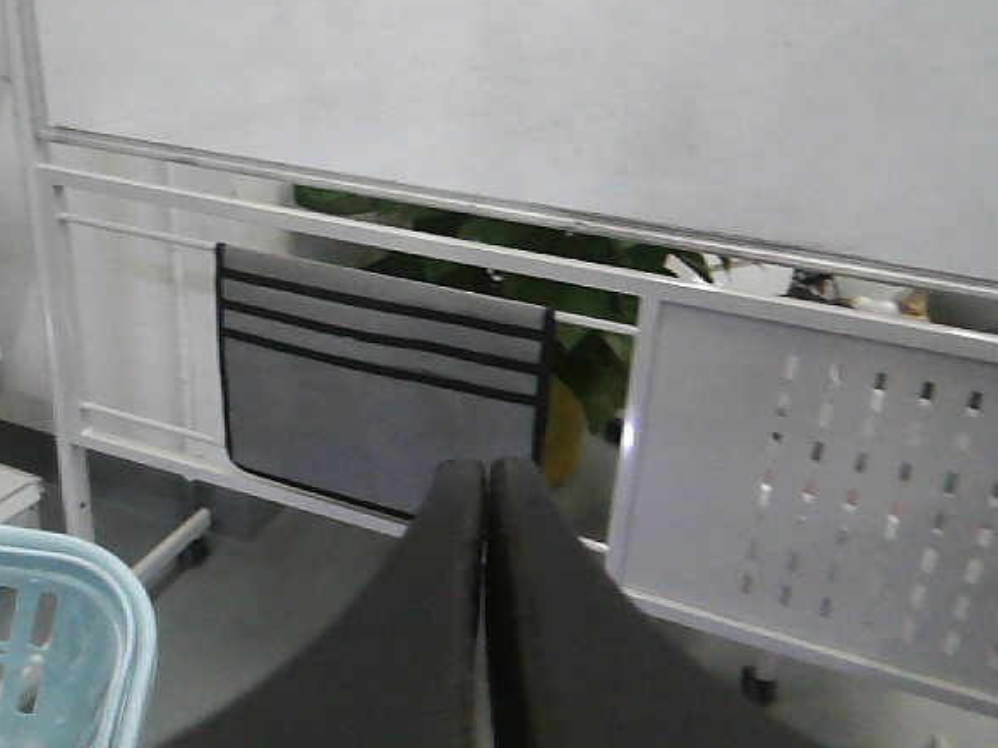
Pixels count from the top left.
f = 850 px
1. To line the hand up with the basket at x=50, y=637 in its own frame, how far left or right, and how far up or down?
Go 182 mm left and 188 mm down.
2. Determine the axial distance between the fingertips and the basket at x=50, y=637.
It's 189 mm.
